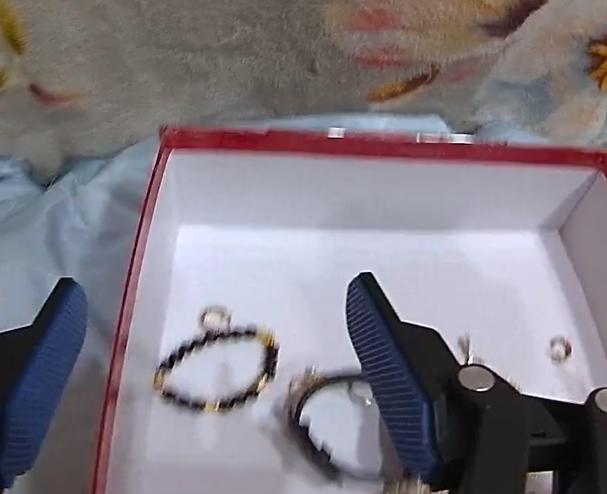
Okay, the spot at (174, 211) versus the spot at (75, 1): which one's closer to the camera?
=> Going with the spot at (75, 1).
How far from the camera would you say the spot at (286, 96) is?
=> I'd estimate 35.3 cm.
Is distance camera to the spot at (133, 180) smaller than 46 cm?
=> Yep
